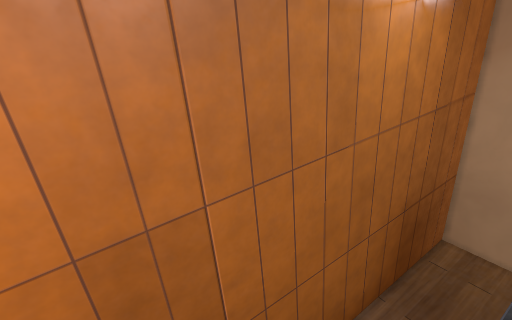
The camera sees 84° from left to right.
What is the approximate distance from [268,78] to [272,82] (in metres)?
0.021

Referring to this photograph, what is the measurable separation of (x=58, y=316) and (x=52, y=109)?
0.519 metres

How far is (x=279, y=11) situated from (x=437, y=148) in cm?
145.9

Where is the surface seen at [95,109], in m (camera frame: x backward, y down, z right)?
(-0.628, -0.112, -0.356)

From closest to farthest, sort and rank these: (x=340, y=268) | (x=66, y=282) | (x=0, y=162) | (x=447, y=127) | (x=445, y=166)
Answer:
(x=0, y=162), (x=66, y=282), (x=340, y=268), (x=447, y=127), (x=445, y=166)

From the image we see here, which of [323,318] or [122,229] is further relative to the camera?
[323,318]

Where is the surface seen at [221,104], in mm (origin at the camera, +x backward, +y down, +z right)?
(-805, -158, -98)

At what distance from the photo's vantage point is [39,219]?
62.6cm

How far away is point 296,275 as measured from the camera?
49.86 inches

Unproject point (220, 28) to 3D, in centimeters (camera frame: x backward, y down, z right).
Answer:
(-74.0, -34.4, -9.3)

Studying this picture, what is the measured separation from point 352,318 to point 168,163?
5.313 feet

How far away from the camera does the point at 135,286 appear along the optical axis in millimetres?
813

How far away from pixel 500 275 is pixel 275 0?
2.380 m

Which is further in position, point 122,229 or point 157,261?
point 157,261

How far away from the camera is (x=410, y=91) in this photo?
1380mm

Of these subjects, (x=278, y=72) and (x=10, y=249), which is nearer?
(x=10, y=249)

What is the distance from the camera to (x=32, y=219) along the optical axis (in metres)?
0.619

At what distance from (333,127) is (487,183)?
5.123 feet

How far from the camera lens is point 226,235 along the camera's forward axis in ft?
3.142

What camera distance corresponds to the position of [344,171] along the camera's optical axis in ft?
4.104

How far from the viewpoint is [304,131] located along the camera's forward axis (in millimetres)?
1032

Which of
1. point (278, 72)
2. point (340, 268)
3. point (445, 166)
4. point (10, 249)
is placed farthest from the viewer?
point (445, 166)

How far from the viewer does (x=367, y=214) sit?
1.484 meters
